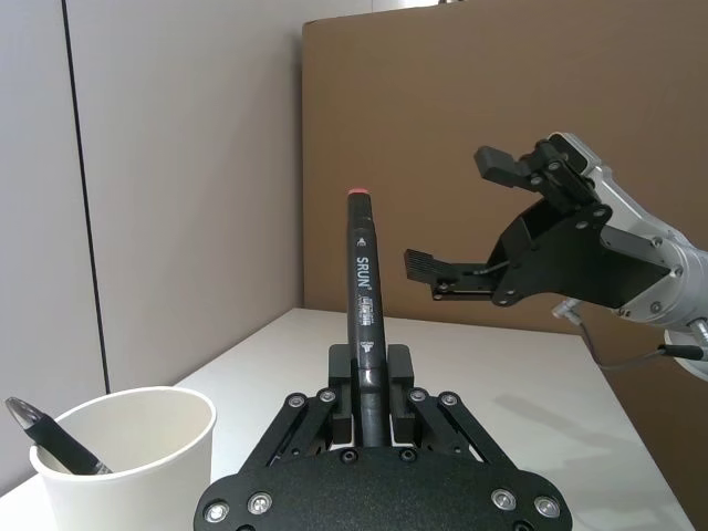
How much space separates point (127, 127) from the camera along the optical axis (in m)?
0.439

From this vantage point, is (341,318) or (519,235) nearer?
(519,235)

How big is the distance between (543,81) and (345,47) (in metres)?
0.329

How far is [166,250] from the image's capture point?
20.03 inches

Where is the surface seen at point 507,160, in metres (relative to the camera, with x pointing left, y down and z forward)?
(-0.075, -0.052, 0.210)

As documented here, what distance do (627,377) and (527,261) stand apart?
590mm

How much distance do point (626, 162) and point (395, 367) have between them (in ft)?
2.118

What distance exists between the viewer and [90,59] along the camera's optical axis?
1.284 feet

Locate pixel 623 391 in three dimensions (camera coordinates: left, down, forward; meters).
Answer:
(-0.438, 0.199, 0.699)

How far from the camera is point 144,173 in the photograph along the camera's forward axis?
465 mm

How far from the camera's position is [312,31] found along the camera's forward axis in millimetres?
757

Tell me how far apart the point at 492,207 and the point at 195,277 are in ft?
1.560

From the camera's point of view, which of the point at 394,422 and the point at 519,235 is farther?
the point at 519,235

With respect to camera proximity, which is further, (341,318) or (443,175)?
(341,318)

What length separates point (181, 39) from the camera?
50.3 centimetres

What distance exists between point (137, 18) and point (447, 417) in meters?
0.488

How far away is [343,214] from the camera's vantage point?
0.812 m

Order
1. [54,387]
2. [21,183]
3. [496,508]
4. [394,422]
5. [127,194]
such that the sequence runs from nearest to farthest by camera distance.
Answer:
[496,508] → [394,422] → [21,183] → [54,387] → [127,194]

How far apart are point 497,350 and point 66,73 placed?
63.4 cm

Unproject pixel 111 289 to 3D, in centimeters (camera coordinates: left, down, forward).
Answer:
(24.3, 2.1, 43.5)

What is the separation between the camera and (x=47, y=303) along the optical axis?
0.370 m

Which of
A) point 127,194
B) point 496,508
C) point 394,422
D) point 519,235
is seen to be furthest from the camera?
point 127,194

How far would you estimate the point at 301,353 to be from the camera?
641 millimetres
